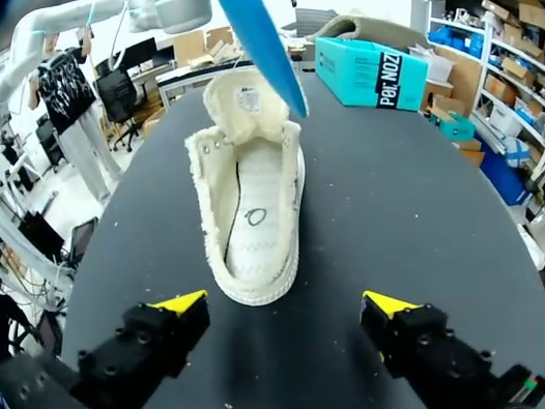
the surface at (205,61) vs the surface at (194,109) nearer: the surface at (194,109)
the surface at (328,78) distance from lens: 52.3 centimeters
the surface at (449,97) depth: 136.1 centimeters
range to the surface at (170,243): 23.0 centimeters
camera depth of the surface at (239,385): 12.7 centimeters
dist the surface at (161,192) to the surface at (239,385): 27.3 centimeters
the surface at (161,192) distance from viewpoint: 29.6 centimeters
